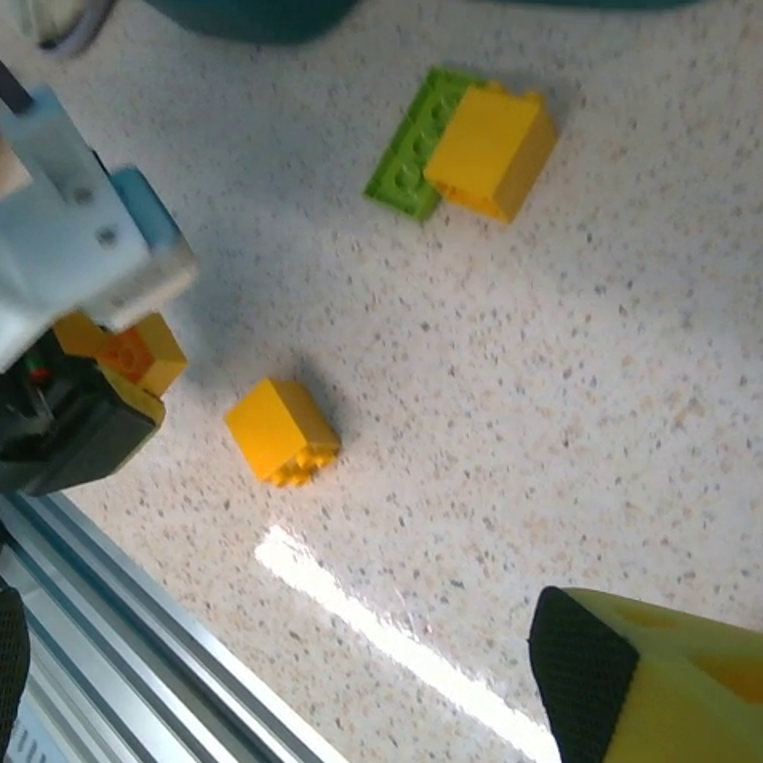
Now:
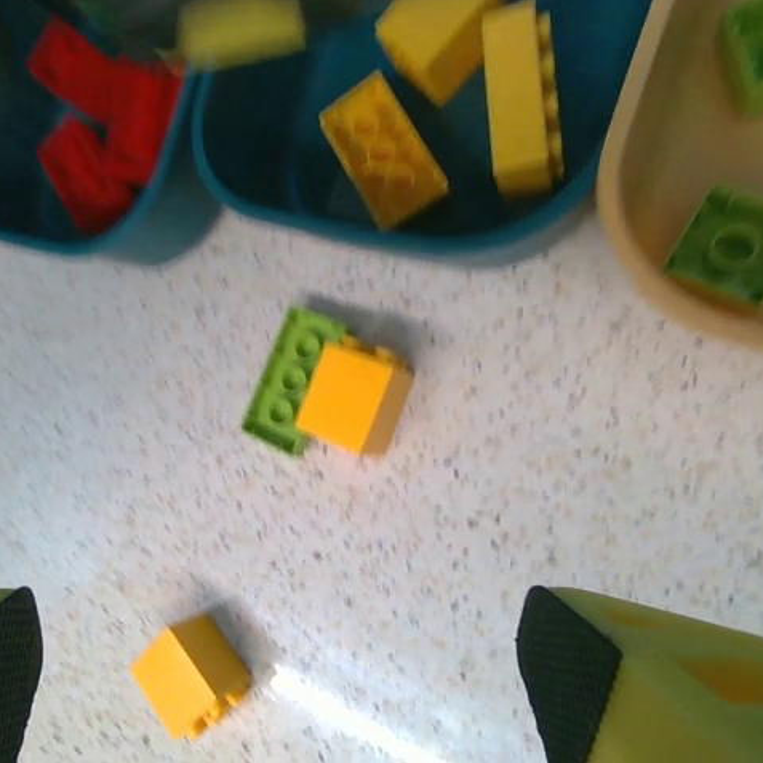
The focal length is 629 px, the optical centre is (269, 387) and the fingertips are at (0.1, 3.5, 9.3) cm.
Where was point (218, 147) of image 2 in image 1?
out of view
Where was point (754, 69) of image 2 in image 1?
out of view
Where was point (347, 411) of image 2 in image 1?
[482, 154]
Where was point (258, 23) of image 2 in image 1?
out of view
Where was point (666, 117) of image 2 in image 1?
out of view
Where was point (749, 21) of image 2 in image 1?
out of view
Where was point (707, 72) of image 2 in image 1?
out of view
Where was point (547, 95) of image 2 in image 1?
out of view
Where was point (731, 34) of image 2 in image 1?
out of view
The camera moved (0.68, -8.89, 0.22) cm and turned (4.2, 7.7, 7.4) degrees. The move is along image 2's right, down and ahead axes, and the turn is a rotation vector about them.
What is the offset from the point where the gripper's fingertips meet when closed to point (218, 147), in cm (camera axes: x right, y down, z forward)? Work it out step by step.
Match in image 1: out of view, so can't triangulate
Depth by eye ≈ 26.3 cm
Right of the camera = (x - centre x) · depth / focal length = (218 - 269) · 26.3 / 629 = -2.1 cm
Down from the camera = (y - centre y) · depth / focal length = (147 - 387) · 26.3 / 629 = -10.0 cm
Offset = (right, down, depth) - fingertips = (-2.1, -10.0, 26.3) - (0.1, 3.5, 9.3) = (-2.2, -13.5, 17.0) cm
Would the fingertips close on that exact spot? no
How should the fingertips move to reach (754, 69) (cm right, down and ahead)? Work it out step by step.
Match in image 1: out of view, so can't triangulate
Depth by eye ≈ 20.6 cm
Right of the camera ≈ 16.1 cm
Down from the camera ≈ -10.5 cm
Offset = (right, down, depth) - fingertips = (16.1, -10.5, 20.6) - (0.1, 3.5, 9.3) = (16.0, -14.0, 11.3) cm
Would the fingertips close on that exact spot? no
